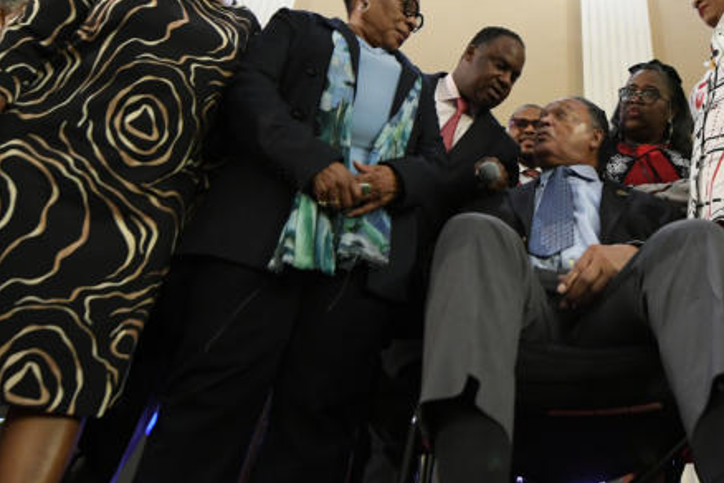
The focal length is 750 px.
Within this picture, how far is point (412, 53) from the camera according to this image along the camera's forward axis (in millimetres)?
6188

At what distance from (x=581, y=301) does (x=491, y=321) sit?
0.29 metres

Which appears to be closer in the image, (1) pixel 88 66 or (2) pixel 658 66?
(1) pixel 88 66

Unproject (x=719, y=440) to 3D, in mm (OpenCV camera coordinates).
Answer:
(526, 293, 1066)

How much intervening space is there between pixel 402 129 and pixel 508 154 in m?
0.30

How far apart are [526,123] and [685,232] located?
3.69 ft

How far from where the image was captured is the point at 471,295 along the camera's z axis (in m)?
1.27

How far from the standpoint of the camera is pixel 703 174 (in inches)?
64.3

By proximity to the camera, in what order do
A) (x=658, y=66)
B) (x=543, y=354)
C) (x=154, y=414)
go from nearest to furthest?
1. (x=543, y=354)
2. (x=154, y=414)
3. (x=658, y=66)

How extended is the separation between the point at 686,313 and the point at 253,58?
103 cm

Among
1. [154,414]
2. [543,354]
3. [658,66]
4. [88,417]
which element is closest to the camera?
[543,354]

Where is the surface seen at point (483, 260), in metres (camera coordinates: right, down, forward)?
(0.22, 0.03, 1.33)

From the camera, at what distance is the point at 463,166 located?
1752 mm

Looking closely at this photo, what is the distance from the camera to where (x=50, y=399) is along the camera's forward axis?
136cm

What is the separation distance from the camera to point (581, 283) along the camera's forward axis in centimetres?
143

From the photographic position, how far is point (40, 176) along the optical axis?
1444 millimetres

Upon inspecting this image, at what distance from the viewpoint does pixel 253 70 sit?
63.7 inches

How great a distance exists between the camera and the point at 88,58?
1.57 m

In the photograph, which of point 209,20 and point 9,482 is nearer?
point 9,482

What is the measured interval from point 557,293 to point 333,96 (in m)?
0.66

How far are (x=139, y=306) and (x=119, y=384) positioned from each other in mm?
135

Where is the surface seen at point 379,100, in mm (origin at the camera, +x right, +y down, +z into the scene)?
(45, -334, 1749)
